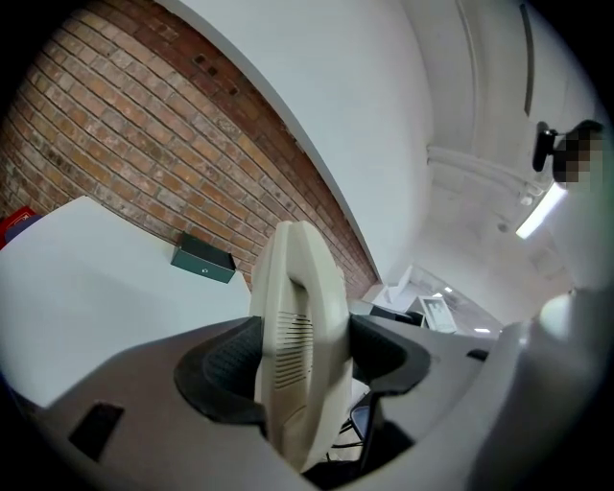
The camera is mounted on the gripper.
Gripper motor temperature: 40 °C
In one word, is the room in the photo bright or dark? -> Bright
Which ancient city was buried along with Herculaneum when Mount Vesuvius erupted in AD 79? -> Pompeii
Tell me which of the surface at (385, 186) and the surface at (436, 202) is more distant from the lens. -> the surface at (436, 202)
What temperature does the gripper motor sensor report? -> The gripper motor is at 40 °C.
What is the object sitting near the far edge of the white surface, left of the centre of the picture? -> A dark green box
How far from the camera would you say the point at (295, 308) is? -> 9.3 cm
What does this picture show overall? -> A gripper holds a cream-coloured plastic object in a room with a brick wall, a white table and a dark green box.
